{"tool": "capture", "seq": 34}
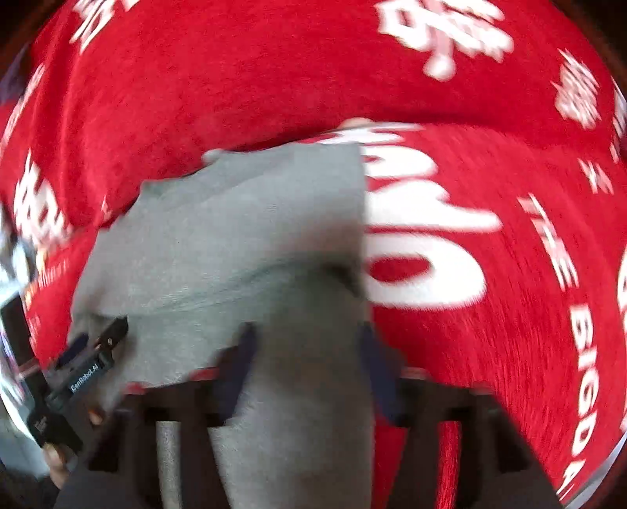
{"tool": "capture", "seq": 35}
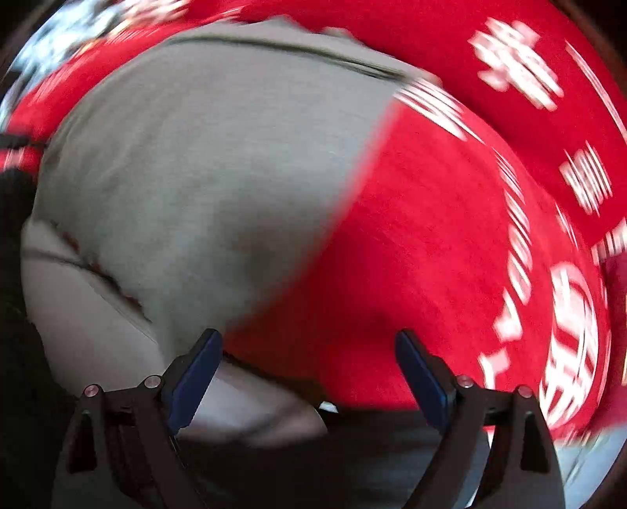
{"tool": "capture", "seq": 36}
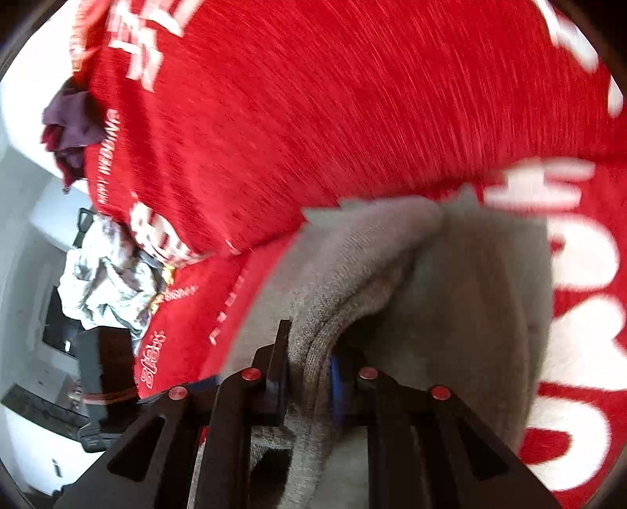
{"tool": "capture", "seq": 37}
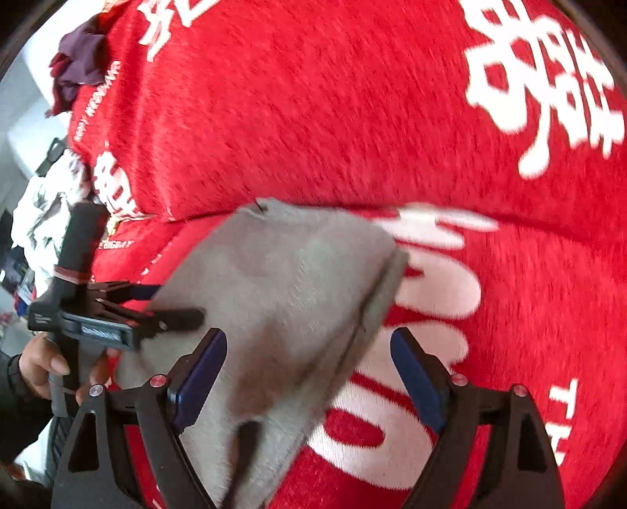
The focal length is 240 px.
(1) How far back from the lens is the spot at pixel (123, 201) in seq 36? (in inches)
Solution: 22.3
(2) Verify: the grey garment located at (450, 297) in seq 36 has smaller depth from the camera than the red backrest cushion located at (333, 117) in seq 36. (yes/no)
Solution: Yes.
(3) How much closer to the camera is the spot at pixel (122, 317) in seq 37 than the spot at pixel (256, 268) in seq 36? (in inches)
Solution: 10.1
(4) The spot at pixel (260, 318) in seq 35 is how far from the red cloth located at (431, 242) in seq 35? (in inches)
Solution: 5.0
